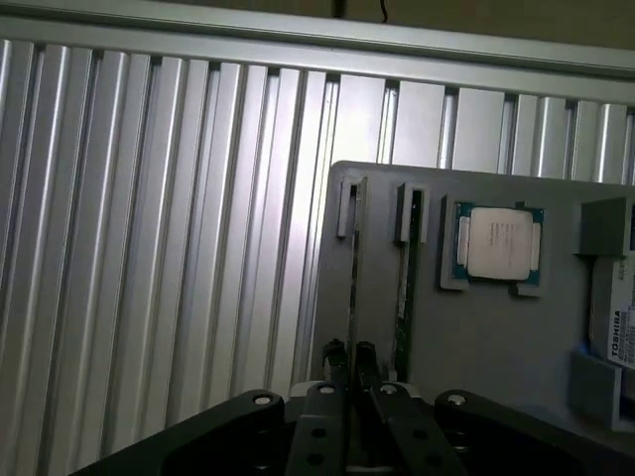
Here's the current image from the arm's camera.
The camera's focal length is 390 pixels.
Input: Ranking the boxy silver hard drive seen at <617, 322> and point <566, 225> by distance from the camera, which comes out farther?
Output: point <566, 225>
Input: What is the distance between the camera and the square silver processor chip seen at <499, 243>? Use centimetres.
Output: around 23cm
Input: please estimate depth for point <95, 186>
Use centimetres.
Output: around 26cm
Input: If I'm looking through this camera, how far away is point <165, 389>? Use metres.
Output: around 0.25m
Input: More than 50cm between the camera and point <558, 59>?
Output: no
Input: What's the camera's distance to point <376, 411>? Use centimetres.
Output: around 10cm
